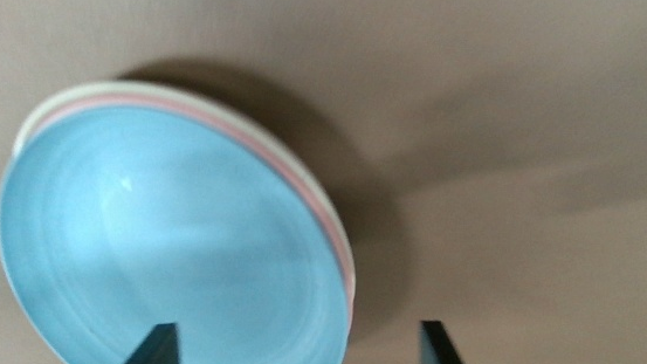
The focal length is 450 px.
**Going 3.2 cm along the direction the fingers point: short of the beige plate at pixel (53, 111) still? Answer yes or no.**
yes

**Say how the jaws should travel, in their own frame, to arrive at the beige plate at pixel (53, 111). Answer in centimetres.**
left by 11.9, then up by 8.0, then forward by 5.7

